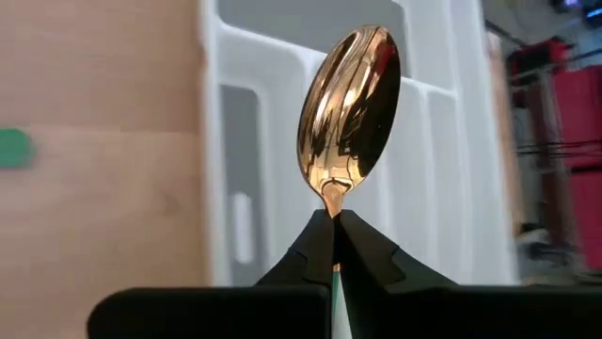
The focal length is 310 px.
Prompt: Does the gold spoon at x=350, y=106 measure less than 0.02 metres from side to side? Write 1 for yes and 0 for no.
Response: 0

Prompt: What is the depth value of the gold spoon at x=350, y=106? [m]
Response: 0.098 metres

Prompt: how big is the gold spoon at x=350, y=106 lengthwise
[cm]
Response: 5.8 centimetres

